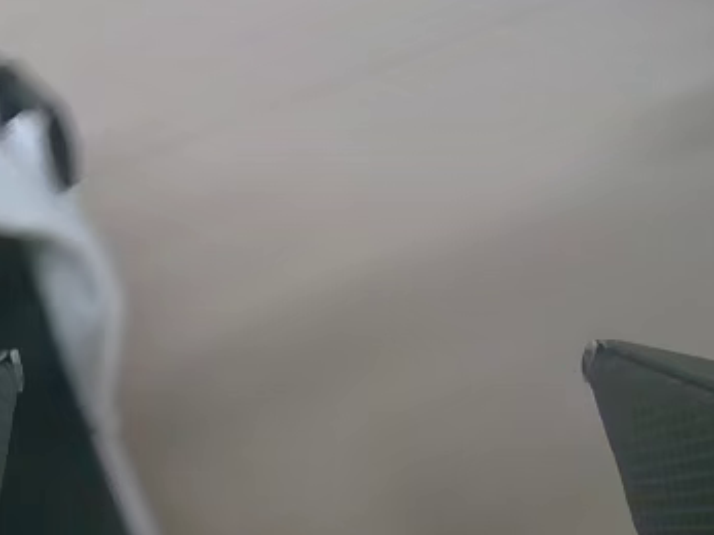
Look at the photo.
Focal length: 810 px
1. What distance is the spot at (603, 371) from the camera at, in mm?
106
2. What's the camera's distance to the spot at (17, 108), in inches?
7.2
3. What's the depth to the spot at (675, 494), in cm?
8.7
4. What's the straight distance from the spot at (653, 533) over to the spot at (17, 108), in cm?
15.7
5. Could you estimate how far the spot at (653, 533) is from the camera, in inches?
3.6
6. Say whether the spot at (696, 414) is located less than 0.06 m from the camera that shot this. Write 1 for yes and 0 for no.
0
